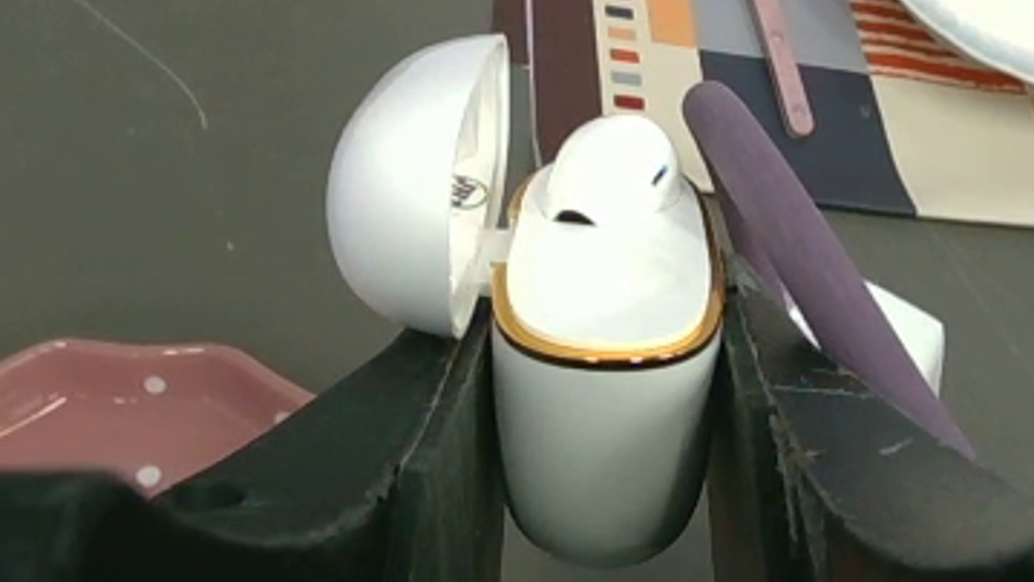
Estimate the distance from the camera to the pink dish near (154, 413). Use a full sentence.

The pink dish near (154, 413) lies at roughly 14.1 inches from the camera.

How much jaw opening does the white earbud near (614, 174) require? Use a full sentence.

The real-world width of the white earbud near (614, 174) is close to 0.6 inches.

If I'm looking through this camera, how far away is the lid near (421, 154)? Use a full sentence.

Looking through the camera, the lid near (421, 154) is about 4.1 inches away.

